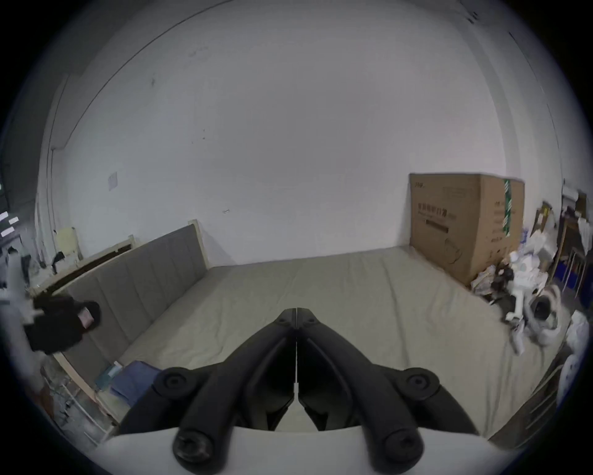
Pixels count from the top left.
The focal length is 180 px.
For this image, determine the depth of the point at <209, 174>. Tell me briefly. It's about 105.7 cm away.
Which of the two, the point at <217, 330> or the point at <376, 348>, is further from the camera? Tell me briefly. The point at <217, 330>, it's more distant.
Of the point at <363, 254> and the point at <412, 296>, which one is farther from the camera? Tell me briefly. That's the point at <363, 254>.
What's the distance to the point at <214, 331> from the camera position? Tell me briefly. 57.0 cm.
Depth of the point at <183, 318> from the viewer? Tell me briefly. I'd say 64.7 cm.
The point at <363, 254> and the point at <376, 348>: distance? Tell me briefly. I'd say 72.9 cm.
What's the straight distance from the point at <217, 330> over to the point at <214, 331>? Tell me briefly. I get 1.4 cm.
